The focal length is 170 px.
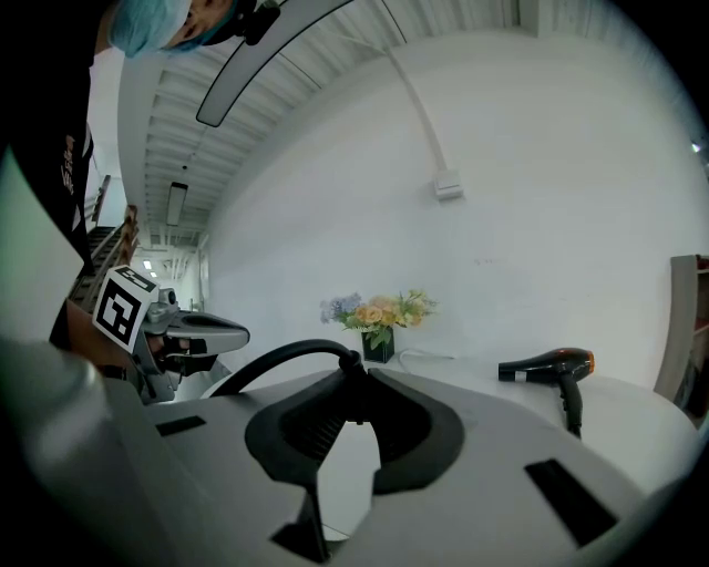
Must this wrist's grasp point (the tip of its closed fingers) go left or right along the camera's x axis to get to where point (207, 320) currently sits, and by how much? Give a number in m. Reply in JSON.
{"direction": "left", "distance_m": 0.215}

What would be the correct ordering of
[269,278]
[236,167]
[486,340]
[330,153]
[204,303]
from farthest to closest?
[204,303] > [236,167] > [269,278] > [330,153] > [486,340]

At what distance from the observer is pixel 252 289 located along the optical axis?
120.0 cm

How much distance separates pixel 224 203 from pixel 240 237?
940mm

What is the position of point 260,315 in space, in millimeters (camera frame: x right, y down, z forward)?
(-717, 229, 1140)

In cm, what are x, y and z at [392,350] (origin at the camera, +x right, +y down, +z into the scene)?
(13.6, 24.9, 59.6)

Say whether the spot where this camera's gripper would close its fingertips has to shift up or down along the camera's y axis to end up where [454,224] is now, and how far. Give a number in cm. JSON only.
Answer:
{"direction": "up", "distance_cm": 25.3}

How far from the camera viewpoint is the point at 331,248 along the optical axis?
0.76m

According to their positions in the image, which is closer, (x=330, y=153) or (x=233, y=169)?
(x=330, y=153)

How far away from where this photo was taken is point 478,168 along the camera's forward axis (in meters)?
0.42

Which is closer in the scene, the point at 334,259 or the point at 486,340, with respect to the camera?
the point at 486,340

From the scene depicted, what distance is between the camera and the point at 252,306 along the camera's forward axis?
1215 millimetres

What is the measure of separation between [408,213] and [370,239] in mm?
179

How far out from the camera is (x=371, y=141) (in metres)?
0.63

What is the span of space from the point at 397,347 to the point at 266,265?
3.230ft

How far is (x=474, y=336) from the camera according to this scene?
18.29 inches

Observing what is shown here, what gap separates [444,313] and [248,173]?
198.7cm

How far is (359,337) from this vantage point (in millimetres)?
702

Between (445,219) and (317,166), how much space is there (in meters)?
0.74

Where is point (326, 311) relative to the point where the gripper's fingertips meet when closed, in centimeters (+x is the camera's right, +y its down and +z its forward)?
(-8.7, 3.1, 40.0)

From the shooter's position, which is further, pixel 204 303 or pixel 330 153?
pixel 204 303

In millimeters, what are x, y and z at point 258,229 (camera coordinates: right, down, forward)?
(-749, -420, 1135)

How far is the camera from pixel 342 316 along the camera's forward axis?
55.2 centimetres

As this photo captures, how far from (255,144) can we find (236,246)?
110.9cm

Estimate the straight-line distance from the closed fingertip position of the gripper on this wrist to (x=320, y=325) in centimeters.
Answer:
74.8

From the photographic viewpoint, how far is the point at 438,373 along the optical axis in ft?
1.41

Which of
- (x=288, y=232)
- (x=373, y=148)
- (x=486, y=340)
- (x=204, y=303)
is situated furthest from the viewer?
(x=204, y=303)
